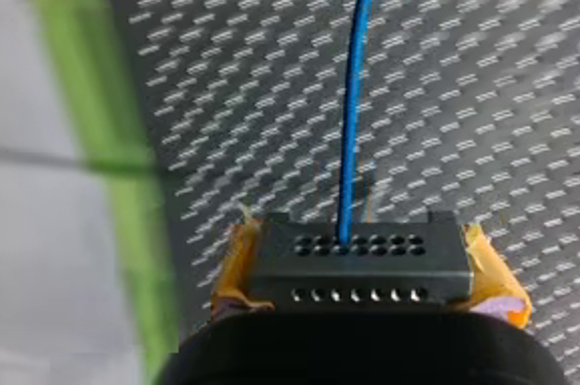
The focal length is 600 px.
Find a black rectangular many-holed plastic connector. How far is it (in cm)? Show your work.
Pixel: (398, 269)
Opposite edges: (255, 260), (468, 260)
Span in the image = 468 - 255 = 213 px
Actual span ~ 4.0 cm
Distance from the camera = focal length * actual span / span in the image = 600 * 4.0 / 213 = 11.3 cm
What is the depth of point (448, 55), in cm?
32.6
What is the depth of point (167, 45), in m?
0.360
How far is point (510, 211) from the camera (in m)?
0.364
